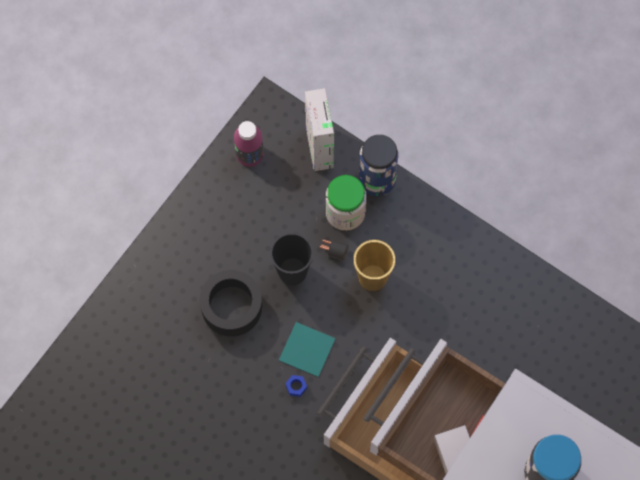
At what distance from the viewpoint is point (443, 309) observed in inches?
122.22

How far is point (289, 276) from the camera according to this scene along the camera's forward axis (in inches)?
119.95

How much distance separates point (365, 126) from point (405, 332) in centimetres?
99.4

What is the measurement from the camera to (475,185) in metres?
3.943

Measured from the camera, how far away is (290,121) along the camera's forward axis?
3.223 meters

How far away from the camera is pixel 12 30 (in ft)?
13.358

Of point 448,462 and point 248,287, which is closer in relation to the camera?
point 448,462

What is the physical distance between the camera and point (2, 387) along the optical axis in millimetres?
3793

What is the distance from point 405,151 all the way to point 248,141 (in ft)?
3.025

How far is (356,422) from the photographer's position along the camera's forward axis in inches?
118.96

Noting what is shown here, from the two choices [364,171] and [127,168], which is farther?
[127,168]

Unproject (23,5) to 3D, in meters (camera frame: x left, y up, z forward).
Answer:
(0.689, 0.545, 4.092)

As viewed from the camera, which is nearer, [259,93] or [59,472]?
[59,472]

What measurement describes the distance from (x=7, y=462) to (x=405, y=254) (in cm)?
78.4

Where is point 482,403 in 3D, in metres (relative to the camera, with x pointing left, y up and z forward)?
(-0.264, -0.266, 2.859)

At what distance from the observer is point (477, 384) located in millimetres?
2870

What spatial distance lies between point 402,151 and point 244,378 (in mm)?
1056
